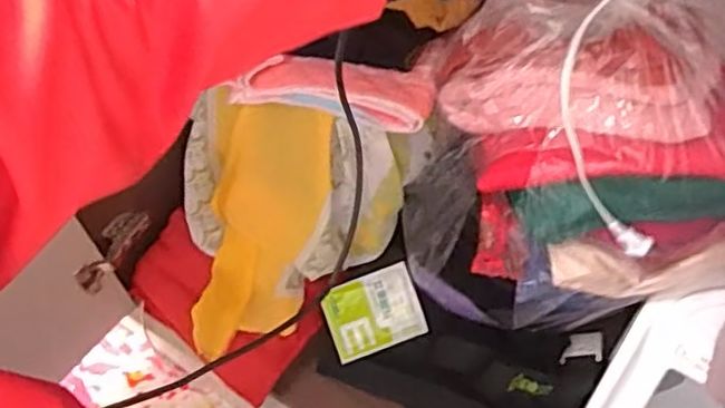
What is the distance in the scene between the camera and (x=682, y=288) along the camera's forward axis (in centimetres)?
77.6

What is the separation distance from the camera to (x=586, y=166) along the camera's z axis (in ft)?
2.229

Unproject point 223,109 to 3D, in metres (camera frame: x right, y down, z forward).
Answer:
(-0.164, -0.111, 0.882)

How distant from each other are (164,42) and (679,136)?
505mm

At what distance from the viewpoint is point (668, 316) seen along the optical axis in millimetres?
765

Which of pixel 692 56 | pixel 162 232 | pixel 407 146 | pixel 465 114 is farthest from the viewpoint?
pixel 162 232

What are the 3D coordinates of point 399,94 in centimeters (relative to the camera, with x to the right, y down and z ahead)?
(3.8, -11.2, 75.9)

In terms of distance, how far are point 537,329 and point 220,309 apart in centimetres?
37.0

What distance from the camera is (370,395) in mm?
883

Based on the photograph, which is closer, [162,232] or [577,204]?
[577,204]

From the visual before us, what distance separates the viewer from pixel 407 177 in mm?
844

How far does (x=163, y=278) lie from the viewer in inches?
36.19

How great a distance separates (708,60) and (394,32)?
0.296 m

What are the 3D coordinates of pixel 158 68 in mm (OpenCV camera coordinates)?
(-86, -57, 315)

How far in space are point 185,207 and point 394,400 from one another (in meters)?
0.346

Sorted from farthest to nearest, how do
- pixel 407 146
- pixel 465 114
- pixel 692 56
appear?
pixel 407 146 → pixel 465 114 → pixel 692 56

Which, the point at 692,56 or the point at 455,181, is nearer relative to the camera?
the point at 692,56

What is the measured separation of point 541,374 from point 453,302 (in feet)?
0.412

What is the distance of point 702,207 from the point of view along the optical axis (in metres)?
0.704

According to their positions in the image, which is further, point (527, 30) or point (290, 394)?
point (290, 394)

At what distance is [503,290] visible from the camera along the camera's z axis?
81.6cm

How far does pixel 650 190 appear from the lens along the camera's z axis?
0.684m

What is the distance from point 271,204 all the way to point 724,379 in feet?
1.708
